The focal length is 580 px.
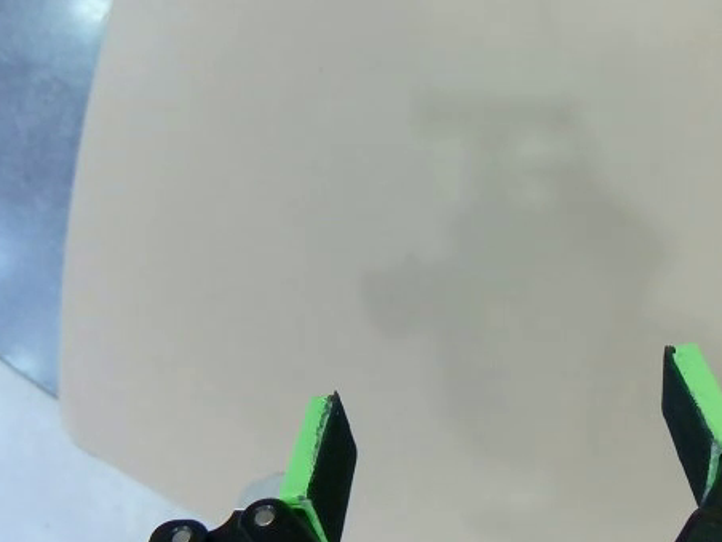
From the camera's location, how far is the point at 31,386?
175.6 centimetres

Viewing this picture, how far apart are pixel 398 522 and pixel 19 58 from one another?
5.628 ft

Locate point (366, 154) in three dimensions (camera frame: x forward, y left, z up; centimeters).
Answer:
(32.8, -0.3, 6.7)

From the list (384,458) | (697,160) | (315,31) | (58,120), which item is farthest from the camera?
(58,120)

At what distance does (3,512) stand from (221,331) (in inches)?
95.80

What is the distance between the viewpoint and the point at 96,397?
1.430 feet

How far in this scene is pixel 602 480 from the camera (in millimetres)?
337

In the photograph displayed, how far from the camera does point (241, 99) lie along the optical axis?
0.341 metres

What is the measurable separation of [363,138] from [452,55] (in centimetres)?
6.9

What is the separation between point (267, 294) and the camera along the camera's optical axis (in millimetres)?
367

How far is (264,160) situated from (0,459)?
7.452 feet

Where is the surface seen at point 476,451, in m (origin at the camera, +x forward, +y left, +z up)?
(0.355, -0.072, -0.116)

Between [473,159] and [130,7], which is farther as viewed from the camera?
[130,7]

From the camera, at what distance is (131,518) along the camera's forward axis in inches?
69.50

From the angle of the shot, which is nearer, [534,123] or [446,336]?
[534,123]

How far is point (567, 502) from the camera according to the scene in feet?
1.140

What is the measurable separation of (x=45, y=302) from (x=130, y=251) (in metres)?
1.501

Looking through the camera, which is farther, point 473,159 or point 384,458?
point 384,458

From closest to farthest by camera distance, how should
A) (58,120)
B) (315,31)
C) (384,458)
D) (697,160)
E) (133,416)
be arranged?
1. (697,160)
2. (315,31)
3. (384,458)
4. (133,416)
5. (58,120)

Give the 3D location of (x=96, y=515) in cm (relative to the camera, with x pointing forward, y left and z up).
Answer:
(182.2, 96.1, -88.3)

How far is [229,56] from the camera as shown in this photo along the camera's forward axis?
337 mm

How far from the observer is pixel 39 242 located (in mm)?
1587

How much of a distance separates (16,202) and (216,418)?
1559 mm
